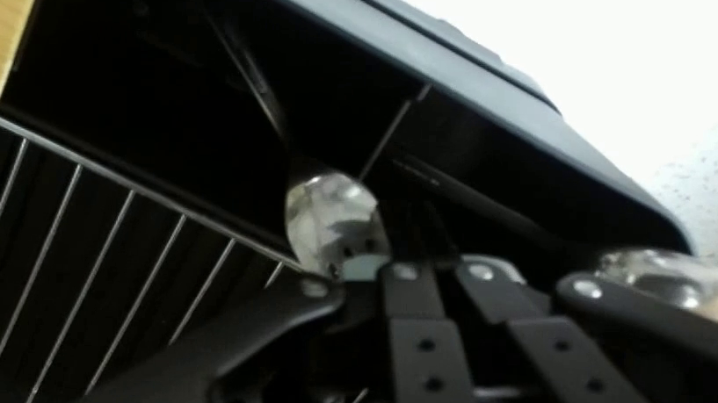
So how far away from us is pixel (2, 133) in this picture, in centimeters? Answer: 26.9 cm
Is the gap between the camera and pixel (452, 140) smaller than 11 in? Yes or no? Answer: yes
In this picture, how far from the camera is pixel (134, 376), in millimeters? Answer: 94 mm
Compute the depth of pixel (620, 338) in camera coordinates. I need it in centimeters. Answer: 11.8 cm
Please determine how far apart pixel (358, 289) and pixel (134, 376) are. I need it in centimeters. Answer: 5.1 cm
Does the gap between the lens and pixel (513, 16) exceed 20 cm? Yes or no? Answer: yes
